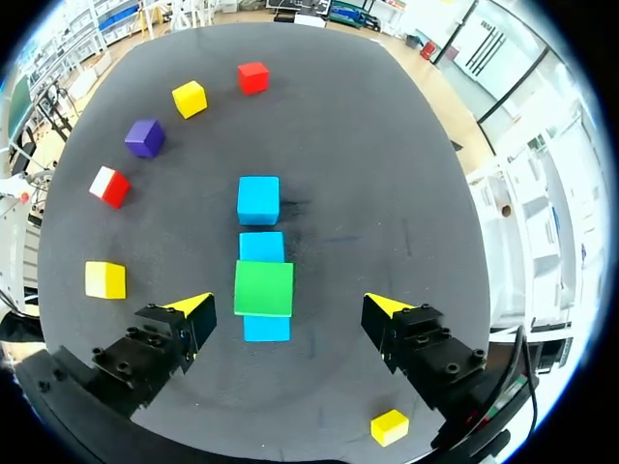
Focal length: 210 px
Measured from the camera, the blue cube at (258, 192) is 147 millimeters away.
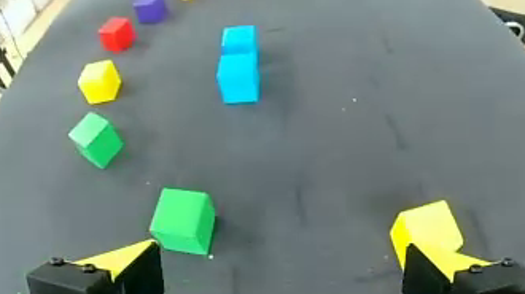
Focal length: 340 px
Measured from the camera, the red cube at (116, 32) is 341 millimeters away.
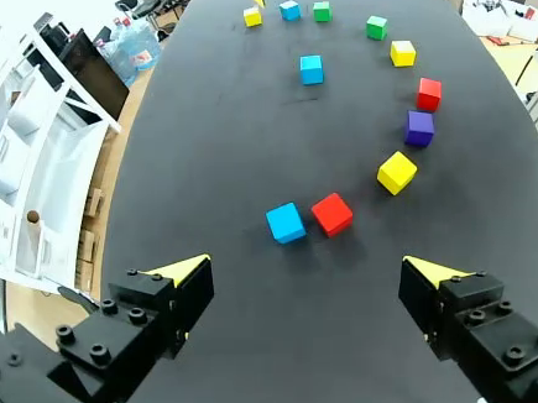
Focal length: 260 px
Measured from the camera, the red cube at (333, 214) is 251 millimeters away.
